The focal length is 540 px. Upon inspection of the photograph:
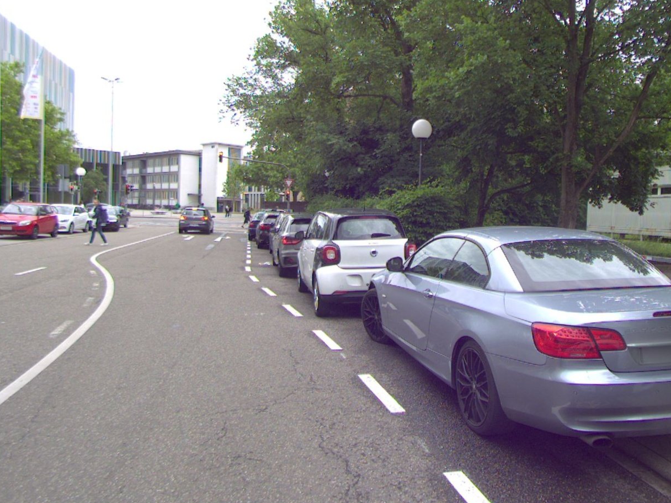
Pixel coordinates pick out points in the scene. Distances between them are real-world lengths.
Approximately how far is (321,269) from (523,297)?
14.8 ft

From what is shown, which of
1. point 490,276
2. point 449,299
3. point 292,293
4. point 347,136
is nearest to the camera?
point 490,276

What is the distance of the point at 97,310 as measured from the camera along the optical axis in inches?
293

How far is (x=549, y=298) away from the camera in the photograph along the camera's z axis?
11.0ft

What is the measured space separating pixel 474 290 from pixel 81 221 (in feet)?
100

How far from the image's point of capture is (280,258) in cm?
1262

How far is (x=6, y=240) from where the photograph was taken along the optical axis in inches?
771

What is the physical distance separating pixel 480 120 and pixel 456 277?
38.4 feet

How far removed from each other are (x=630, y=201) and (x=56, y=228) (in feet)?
78.5

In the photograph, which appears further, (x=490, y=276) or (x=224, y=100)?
(x=224, y=100)

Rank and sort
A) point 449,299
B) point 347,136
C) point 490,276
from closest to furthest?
point 490,276
point 449,299
point 347,136

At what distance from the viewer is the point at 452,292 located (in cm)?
428

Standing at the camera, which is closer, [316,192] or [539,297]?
[539,297]

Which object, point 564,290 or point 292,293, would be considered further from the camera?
point 292,293

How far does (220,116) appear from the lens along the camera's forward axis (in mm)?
34100

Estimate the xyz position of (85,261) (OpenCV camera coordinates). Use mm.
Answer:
(-5857, 200, 13265)

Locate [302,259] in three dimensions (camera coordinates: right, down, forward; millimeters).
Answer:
(-610, 142, 10195)

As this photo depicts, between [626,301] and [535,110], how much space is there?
1380 centimetres

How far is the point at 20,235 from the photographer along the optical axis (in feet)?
73.0

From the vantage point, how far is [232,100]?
33164 mm

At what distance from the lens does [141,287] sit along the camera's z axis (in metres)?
9.74

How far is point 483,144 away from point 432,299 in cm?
1057

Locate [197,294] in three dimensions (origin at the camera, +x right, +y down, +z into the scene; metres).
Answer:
(-2.23, 0.66, 9.07)
